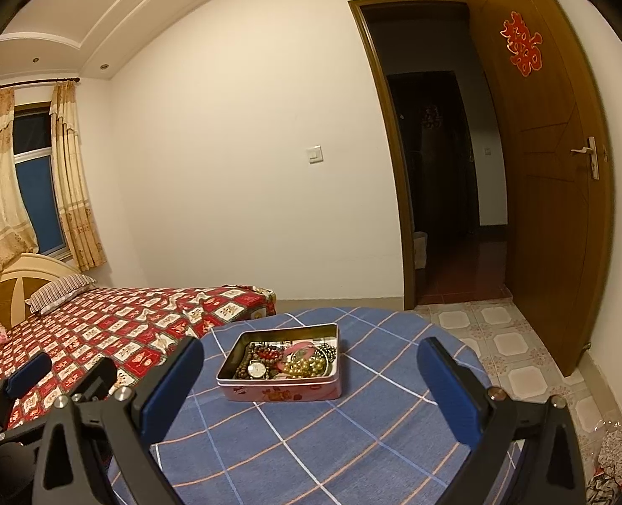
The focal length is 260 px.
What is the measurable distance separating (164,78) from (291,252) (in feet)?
5.966

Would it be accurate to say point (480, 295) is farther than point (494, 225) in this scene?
No

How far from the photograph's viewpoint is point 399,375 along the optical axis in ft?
1.146

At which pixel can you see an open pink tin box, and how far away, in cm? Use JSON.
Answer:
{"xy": [282, 389], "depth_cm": 33.9}

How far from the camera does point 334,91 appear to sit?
1289 mm

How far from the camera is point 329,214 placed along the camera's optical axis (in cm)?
153.3

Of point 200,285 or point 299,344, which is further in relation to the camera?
point 200,285

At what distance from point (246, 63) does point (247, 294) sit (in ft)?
4.987

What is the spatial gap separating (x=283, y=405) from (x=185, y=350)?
1.019 ft

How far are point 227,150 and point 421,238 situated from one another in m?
1.663

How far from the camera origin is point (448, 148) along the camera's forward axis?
2496mm

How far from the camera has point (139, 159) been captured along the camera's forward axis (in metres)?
1.789

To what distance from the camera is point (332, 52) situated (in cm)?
120.2

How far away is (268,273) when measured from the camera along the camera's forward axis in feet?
5.814

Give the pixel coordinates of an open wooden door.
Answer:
(542, 181)

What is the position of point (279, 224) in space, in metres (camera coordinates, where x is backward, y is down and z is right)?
(-1.636, -0.179, -0.203)

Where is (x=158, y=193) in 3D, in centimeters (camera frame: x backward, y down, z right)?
(-183.0, -50.2, -125.7)

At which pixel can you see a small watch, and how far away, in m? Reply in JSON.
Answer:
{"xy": [256, 370], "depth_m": 0.398}

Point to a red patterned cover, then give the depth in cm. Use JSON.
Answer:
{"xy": [118, 324], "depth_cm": 73.2}

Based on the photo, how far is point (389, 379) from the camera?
34.9cm

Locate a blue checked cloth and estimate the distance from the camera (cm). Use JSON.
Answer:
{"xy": [315, 441], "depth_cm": 26.6}
